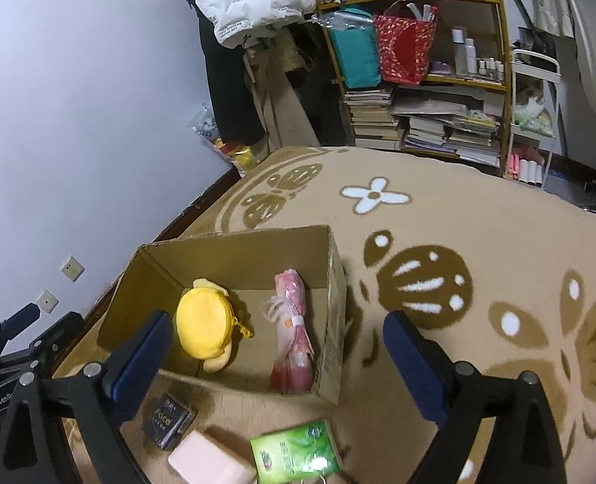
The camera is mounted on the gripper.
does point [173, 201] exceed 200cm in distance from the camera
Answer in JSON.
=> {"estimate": false}
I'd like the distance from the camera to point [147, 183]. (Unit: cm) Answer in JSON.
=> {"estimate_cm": 105.6}
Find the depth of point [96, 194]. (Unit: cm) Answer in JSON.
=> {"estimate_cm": 87.7}
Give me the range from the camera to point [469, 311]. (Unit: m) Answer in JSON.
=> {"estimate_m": 0.248}
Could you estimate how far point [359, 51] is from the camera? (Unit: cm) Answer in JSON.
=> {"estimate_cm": 76.6}
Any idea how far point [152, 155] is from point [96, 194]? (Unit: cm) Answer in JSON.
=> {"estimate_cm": 31.3}
